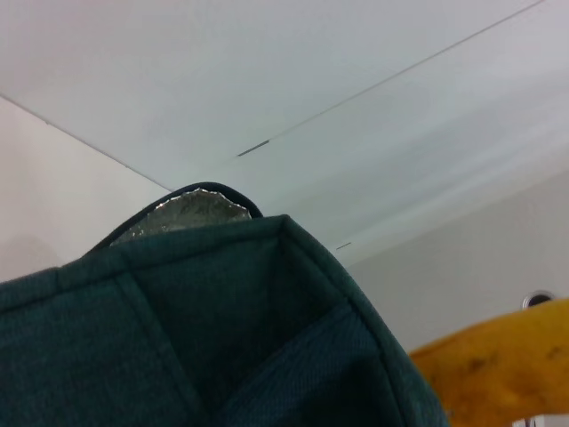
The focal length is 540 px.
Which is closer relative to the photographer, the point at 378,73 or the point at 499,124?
the point at 378,73

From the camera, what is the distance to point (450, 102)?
29.43 inches

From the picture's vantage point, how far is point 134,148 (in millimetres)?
577

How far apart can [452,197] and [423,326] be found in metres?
0.438

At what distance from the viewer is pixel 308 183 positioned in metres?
0.848

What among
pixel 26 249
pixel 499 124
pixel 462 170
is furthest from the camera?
pixel 462 170

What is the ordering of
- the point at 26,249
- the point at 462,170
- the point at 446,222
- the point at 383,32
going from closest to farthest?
1. the point at 26,249
2. the point at 383,32
3. the point at 462,170
4. the point at 446,222

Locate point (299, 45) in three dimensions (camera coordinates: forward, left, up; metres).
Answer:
(0.506, -0.019, 0.158)

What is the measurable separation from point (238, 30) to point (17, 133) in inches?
7.84

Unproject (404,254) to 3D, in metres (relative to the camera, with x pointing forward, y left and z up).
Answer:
(1.537, -0.357, -0.111)

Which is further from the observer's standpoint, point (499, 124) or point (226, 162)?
point (499, 124)

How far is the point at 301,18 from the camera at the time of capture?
47.2 cm

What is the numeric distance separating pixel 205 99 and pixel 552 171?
111.0 centimetres

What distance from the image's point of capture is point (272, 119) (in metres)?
0.617

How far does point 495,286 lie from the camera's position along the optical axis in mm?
1475

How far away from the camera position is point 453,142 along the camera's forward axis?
89.7 centimetres

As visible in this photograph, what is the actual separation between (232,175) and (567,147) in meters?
0.833

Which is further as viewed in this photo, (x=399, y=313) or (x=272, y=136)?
(x=399, y=313)

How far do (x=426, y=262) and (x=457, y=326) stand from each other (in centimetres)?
19.1

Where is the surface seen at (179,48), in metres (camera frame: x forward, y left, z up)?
(0.452, 0.083, 0.139)

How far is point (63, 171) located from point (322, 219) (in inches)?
24.94

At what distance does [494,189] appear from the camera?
1322 mm

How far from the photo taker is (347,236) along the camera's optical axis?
124.1 cm
